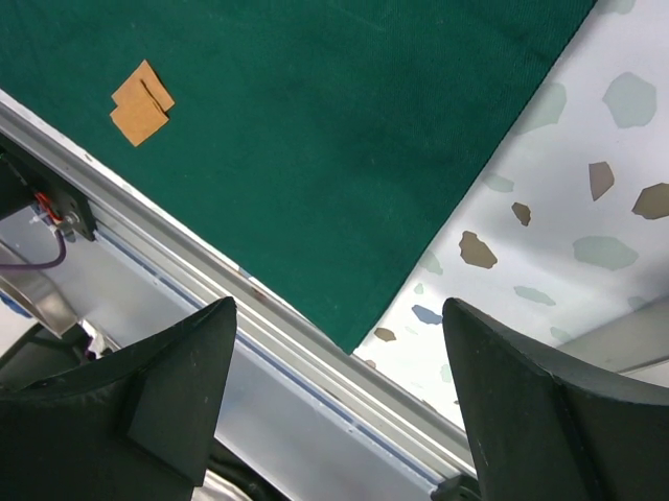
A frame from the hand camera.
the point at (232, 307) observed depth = 142 mm
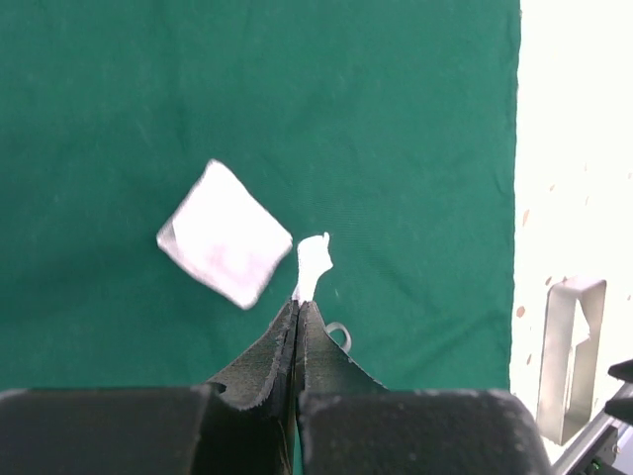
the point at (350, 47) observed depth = 233 mm
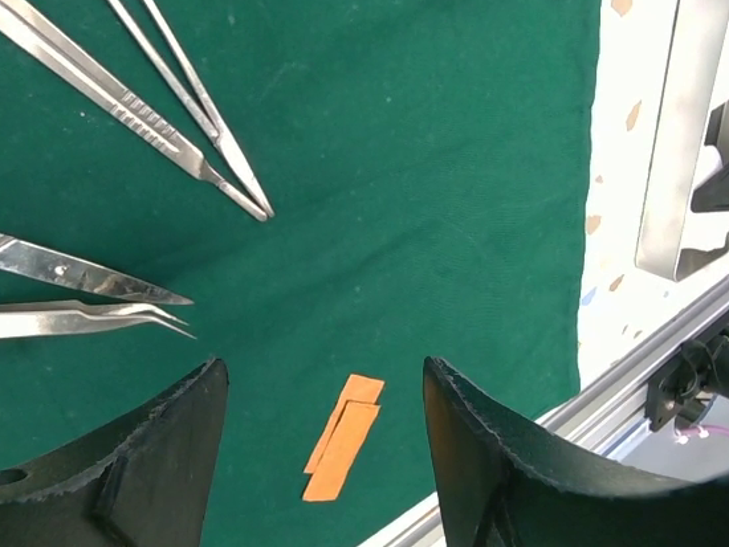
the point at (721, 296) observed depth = 504 mm
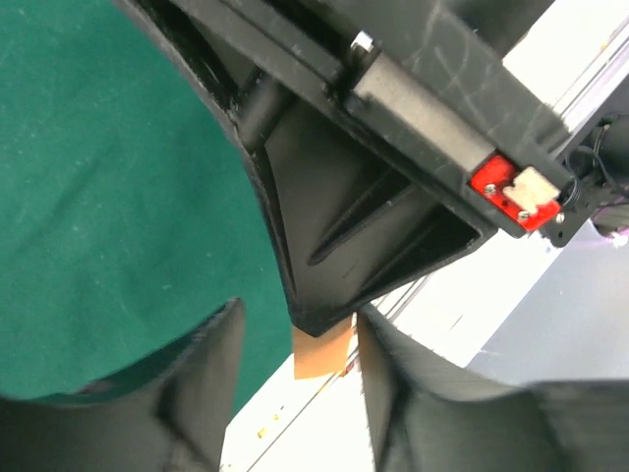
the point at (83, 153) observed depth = 214 mm
